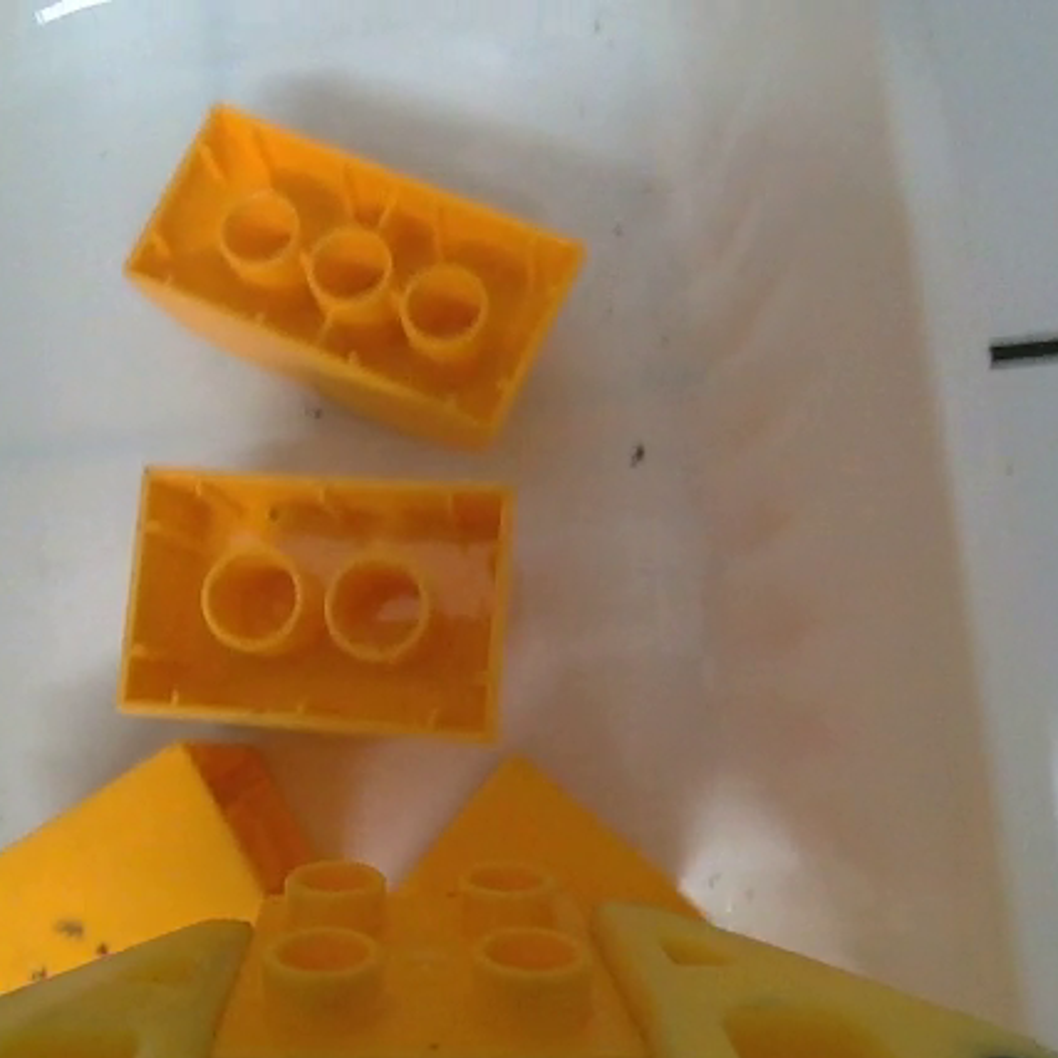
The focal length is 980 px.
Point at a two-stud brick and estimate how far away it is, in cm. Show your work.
Location: (320, 603)
Opposite edges: (131, 592), (504, 615)
Apparent size = √((504 − 131)² + (615 − 592)²) = 374 px
Actual size ≈ 4.7 cm
Depth = focal length × actual size / apparent size = 980 × 4.7 / 374 = 12.3 cm
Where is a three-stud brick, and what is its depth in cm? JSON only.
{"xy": [355, 276], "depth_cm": 14.9}
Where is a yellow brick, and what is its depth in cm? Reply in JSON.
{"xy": [405, 1054], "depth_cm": 6.5}
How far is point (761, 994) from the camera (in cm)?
7.1
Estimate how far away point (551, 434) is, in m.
0.16
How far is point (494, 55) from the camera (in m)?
0.17
